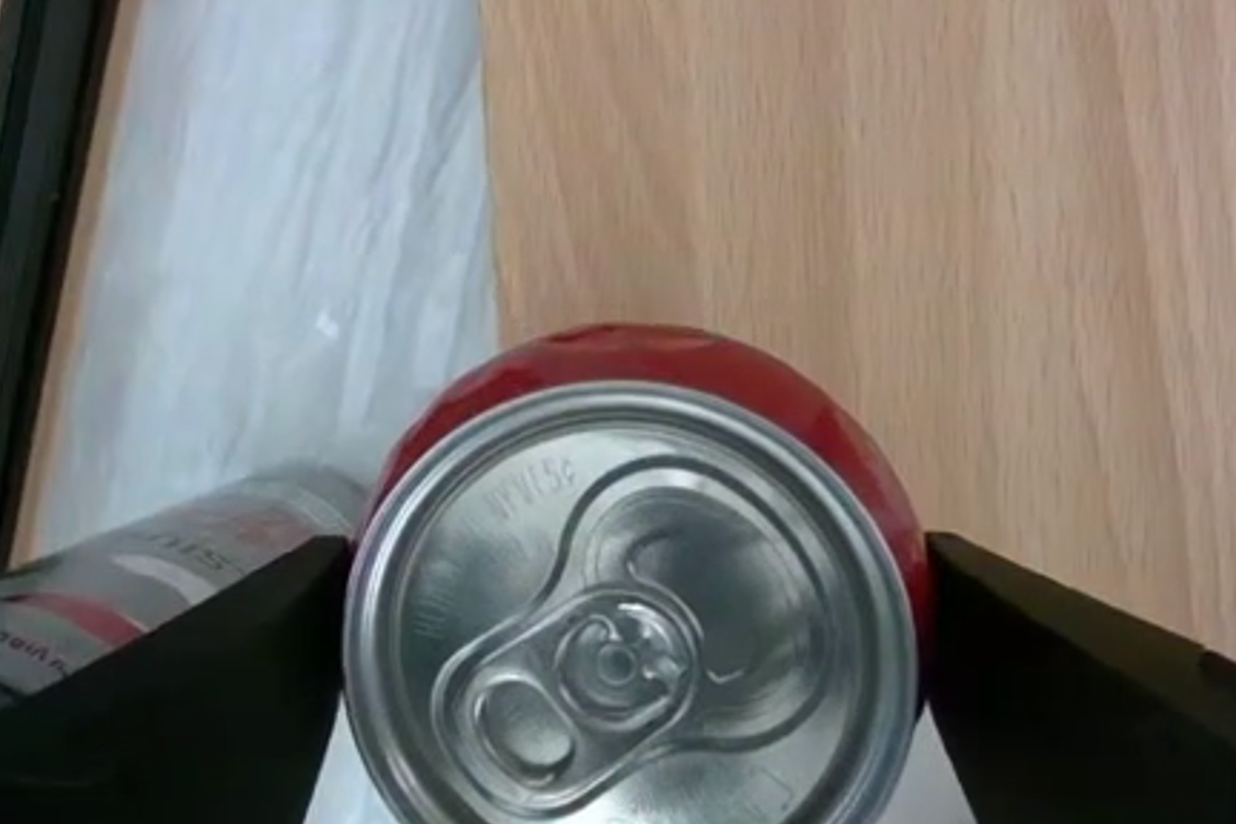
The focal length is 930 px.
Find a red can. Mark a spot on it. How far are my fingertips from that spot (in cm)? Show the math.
Where the fingertips would meet: at (614, 576), depth ≈ 11.0 cm
Red can: at (645, 590), depth ≈ 8.7 cm
Ahead = object depth − fingertip depth = 8.7 − 11.0 = -2.3 cm
Right of the fingertips ≈ 0.1 cm
Down from the fingertips ≈ -0.2 cm
Straight-line distance = √(ahead² + right² + down²) = √((-2.3)² + 0.1² + (-0.2)²) = 2.3 cm
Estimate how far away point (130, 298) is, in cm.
25.2
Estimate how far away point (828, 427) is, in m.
0.089
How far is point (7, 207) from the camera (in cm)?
23.9
